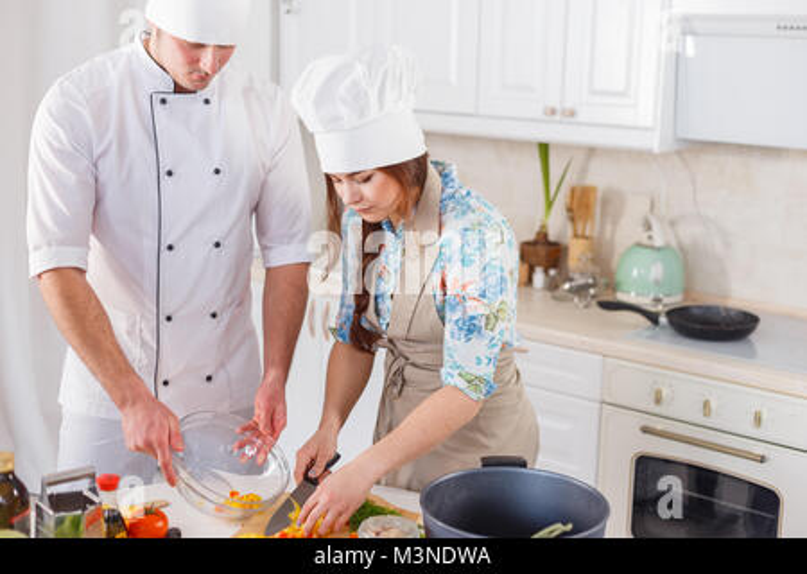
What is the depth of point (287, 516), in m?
1.365
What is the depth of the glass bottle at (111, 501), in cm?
131.2
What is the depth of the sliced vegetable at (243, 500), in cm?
144.6
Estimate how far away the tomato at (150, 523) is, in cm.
135.3
